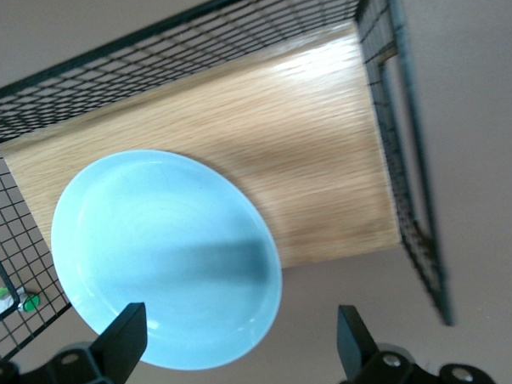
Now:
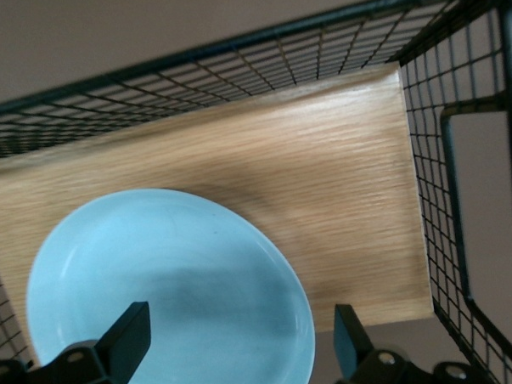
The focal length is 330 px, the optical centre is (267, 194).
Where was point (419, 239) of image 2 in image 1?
[384, 177]
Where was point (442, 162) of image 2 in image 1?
[385, 105]
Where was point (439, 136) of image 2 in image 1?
[379, 82]
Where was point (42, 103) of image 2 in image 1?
[51, 76]
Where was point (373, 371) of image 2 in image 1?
on the gripper
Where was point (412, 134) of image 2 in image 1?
[369, 84]
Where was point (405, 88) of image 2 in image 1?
[361, 42]
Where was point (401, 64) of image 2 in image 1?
[356, 21]
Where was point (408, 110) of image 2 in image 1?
[365, 62]
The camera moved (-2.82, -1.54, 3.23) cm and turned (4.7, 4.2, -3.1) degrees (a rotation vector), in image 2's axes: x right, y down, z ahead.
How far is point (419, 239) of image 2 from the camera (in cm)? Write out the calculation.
Match in image 1: (384, 177)
Lens distortion: small
Corrected for the turn = (384, 177) rotated by (-4.7, -4.2, 3.1) degrees = (357, 210)
Parallax in x = 357 - 419 = -62 px
Pixels from centre = 357 - 267 = 90 px
Depth = (focal length * move right - pixels from centre * move ahead) / parallax = (330 * (-2.82) - 90 * 3.23) / (-62) = (-930.6 - 290.7) / (-62) = -1221.3 / (-62) = 19.7 cm
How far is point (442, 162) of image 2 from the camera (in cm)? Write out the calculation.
Match in image 1: (385, 105)
Lens distortion: small
Corrected for the turn = (385, 105) rotated by (-4.7, -4.2, 3.1) degrees = (360, 141)
Parallax in x = 360 - 442 = -82 px
Pixels from centre = 360 - 267 = 93 px
Depth = (focal length * move right - pixels from centre * move ahead) / parallax = (330 * (-2.82) - 93 * 3.23) / (-82) = (-930.6 - 300.39) / (-82) = -1230.99 / (-82) = 15.0 cm
